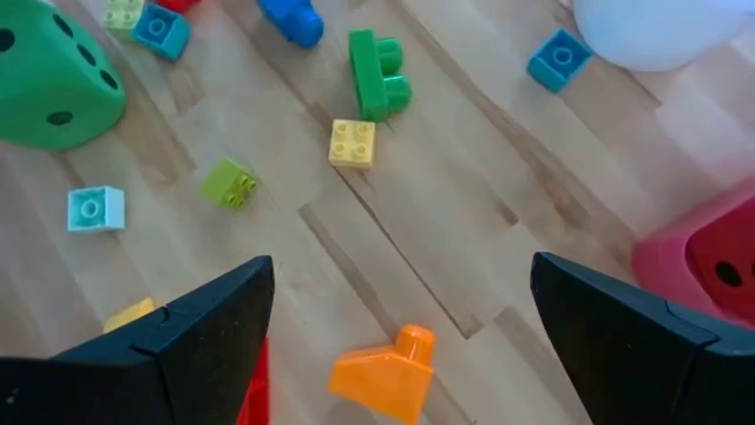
Measured in the wrist cam image, the orange brick's vertical distance from the end effector's aim line is 132 millimeters down.
For the fingers to line up with the orange brick, the hand should shift 7 millimeters left.
The gripper's remaining advance to be level with the orange brick is 103 millimeters.
